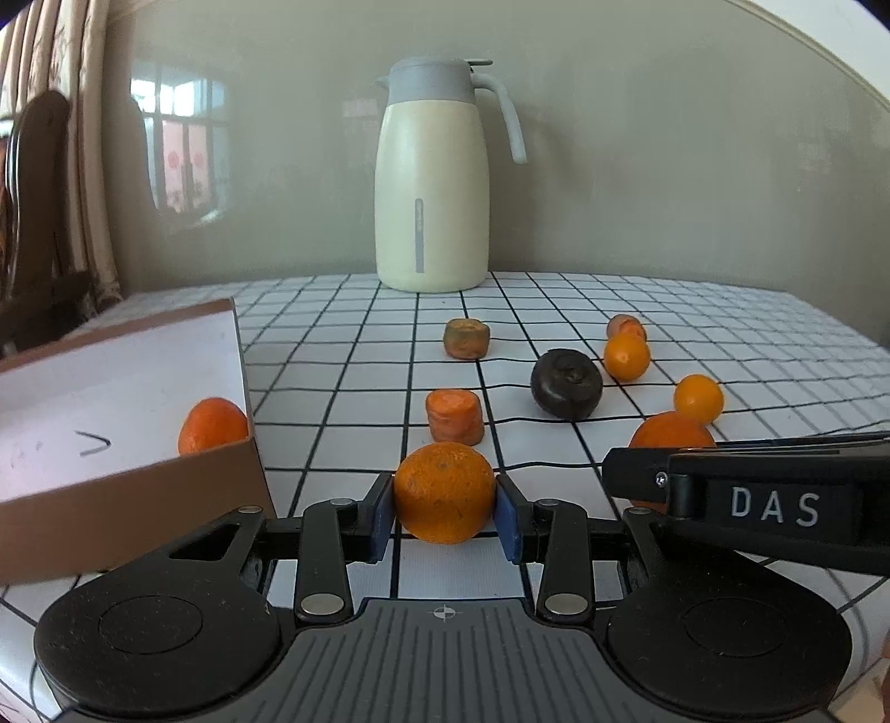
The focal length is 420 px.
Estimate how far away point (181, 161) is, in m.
0.470
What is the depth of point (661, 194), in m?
0.517
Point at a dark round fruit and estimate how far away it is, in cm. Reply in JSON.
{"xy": [567, 382], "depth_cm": 22.3}
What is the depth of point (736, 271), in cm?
56.8
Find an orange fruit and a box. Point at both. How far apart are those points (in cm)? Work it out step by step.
Orange fruit: pixel (443, 485), depth ≈ 12.8 cm
Box: pixel (97, 485), depth ≈ 10.8 cm
Offset across the image ≈ 12.5 cm
Depth offset = 12.8 − 10.8 = 2.0 cm
Total distance = √(offset across the image² + depth offset²) = √(12.5² + 2.0²) = 12.7 cm
